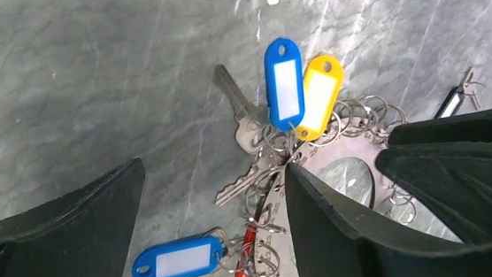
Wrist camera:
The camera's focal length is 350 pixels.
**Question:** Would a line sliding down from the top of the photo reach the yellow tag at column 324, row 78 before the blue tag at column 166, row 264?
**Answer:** Yes.

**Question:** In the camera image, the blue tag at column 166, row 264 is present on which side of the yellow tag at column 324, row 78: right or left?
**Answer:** Left.

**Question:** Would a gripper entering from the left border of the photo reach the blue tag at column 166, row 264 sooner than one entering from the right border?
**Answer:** Yes.

